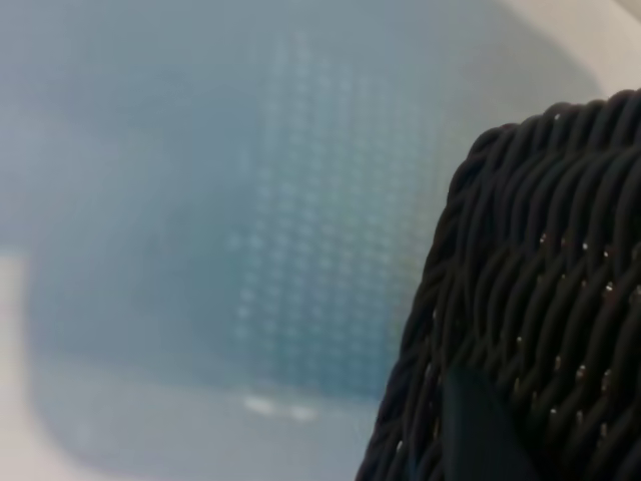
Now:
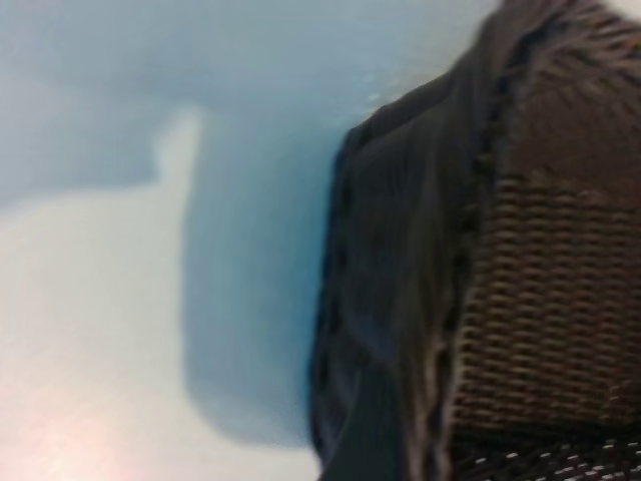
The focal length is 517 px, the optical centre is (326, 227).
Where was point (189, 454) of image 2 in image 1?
out of view
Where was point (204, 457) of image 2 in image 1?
out of view
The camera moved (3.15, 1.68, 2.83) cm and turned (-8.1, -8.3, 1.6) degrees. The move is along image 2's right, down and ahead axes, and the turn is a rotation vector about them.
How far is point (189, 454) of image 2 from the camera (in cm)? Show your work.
Same point in image 1: out of view, so can't triangulate
Estimated depth ≈ 20.0 cm
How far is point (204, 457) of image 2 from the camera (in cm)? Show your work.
Same point in image 1: out of view, so can't triangulate
Estimated depth ≈ 20.3 cm
